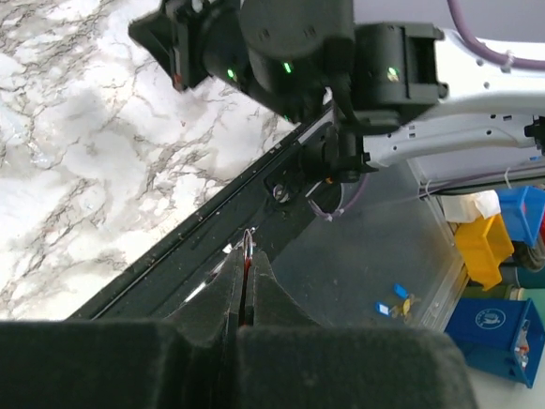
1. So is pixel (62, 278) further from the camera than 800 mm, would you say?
No.
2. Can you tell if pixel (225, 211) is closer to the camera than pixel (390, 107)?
No.
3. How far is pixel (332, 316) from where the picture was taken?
Estimated at 660 mm.
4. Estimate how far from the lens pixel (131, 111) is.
Its depth is about 475 mm.
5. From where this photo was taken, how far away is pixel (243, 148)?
Somewhere near 578 mm.
